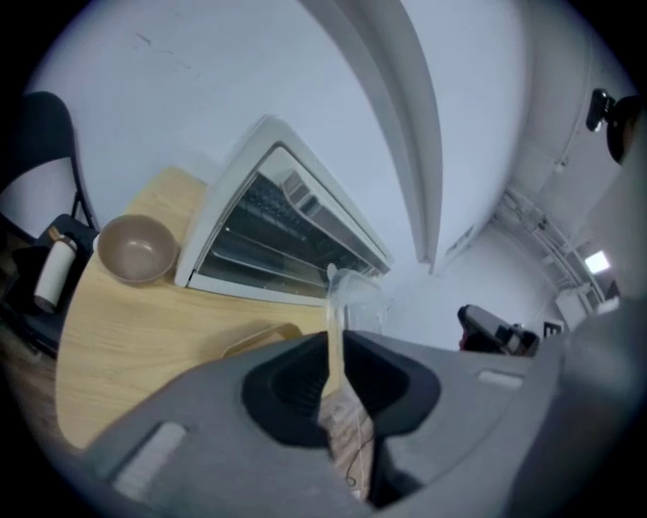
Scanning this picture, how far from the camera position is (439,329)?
7.251 feet

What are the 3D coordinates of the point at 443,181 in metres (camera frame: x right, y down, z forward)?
(0.612, -0.405, 0.649)

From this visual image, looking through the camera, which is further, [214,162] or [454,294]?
[454,294]

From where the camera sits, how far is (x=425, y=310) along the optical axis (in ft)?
8.031

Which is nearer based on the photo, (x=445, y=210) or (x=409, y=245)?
(x=445, y=210)

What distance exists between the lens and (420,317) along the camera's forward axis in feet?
8.146

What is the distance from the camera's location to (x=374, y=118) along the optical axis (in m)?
0.491

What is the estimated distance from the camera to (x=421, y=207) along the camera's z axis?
1067mm

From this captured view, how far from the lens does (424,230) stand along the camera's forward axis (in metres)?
1.344

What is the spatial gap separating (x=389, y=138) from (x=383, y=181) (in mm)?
238

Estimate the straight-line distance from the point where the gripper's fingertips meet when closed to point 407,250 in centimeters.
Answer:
166.8

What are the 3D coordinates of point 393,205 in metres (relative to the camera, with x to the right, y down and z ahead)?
(0.441, -0.349, 0.953)

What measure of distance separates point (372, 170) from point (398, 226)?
1.991 ft

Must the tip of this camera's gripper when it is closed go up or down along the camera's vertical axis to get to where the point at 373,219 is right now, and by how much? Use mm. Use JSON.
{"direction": "up", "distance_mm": 312}

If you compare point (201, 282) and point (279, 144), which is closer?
point (279, 144)

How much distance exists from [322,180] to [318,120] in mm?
476

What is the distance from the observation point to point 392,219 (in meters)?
1.057

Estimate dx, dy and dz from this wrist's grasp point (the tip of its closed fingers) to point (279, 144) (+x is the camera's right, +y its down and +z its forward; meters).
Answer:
(-0.054, -0.160, 0.011)

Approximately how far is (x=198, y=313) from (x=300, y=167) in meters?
0.268

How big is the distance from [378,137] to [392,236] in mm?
828

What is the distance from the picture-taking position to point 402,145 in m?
0.635

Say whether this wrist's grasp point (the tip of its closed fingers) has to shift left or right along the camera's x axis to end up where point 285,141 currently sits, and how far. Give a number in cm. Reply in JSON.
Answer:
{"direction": "left", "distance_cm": 4.8}

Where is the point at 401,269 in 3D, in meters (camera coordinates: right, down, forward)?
(0.906, 0.148, 1.767)

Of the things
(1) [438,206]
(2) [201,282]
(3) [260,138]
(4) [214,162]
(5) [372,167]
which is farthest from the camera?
(1) [438,206]

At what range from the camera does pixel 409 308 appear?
2.640 metres

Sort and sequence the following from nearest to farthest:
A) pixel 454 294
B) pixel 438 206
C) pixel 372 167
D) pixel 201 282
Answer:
1. pixel 201 282
2. pixel 372 167
3. pixel 438 206
4. pixel 454 294

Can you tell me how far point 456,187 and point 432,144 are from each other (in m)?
0.399
